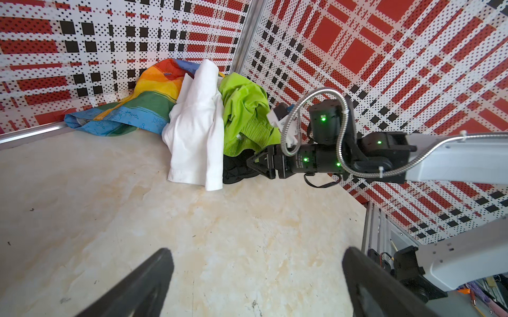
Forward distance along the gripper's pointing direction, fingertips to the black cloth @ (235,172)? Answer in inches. 13.4 inches.
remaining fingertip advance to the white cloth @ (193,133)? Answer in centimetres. 31.0 centimetres.
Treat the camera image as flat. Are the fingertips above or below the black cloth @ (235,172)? Below.
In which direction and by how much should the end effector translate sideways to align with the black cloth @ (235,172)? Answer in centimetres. 5.2 centimetres left.
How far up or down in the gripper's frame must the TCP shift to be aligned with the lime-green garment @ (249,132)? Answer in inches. 2.2 inches down.
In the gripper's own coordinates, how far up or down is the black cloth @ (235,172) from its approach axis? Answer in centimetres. 15.6 centimetres down.
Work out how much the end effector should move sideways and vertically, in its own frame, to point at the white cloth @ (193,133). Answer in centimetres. 13.6 centimetres left; 4.5 centimetres down.
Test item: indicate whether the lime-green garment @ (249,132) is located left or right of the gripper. Left.
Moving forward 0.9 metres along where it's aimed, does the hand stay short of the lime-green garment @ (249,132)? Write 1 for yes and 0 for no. 0
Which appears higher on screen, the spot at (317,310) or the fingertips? The fingertips.
